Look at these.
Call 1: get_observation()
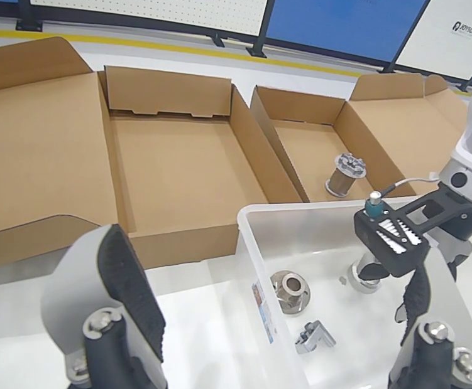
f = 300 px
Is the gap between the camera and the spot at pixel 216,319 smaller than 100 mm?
Nope.
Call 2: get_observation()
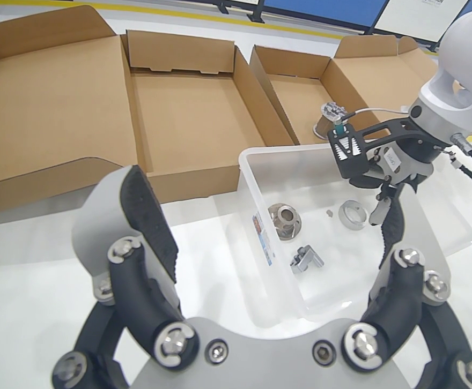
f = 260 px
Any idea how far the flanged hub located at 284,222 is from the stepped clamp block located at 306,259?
58 mm.
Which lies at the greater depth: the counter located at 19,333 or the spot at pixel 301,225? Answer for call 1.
The spot at pixel 301,225.
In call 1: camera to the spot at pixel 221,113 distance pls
582 mm.
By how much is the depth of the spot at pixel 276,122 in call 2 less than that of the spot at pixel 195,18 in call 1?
1475 mm.
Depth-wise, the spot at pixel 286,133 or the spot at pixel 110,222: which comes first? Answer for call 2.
The spot at pixel 110,222.
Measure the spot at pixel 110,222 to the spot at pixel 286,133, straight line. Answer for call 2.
362 mm.
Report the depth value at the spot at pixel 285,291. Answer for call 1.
351 mm.
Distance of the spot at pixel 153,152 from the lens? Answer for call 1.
490 mm.
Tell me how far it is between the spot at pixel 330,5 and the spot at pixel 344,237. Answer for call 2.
2265 mm.
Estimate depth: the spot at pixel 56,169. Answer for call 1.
359 mm.
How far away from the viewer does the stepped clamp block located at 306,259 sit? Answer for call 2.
349 mm.
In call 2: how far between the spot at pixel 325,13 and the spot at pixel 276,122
2126 mm.
